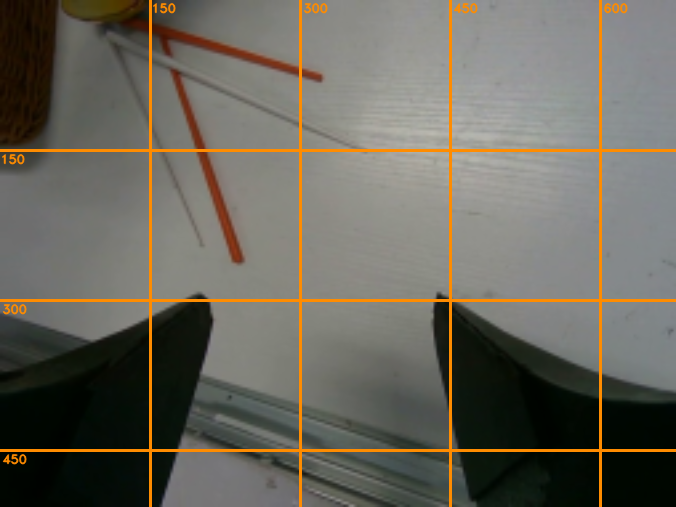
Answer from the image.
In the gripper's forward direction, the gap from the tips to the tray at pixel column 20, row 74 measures 0.25 meters.
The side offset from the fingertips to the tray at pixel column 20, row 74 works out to 0.26 meters to the left.
